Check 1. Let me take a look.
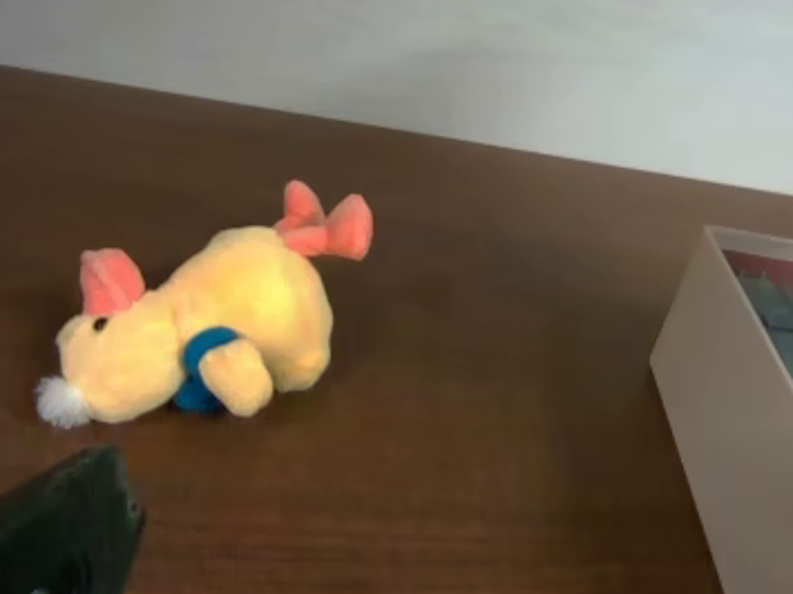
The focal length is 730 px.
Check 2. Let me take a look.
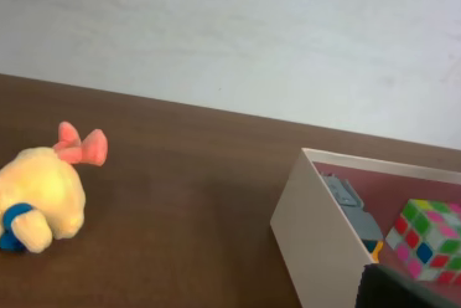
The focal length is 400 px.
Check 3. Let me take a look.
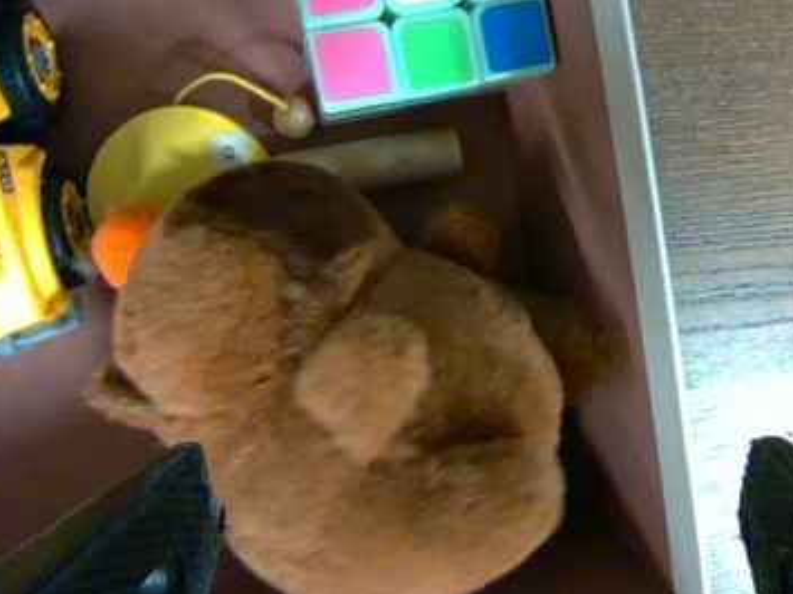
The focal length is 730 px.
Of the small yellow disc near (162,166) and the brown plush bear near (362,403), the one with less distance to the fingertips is the brown plush bear.
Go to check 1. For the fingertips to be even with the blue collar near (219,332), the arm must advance 7.0 inches.
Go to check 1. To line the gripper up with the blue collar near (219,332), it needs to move 4.3 inches to the left.
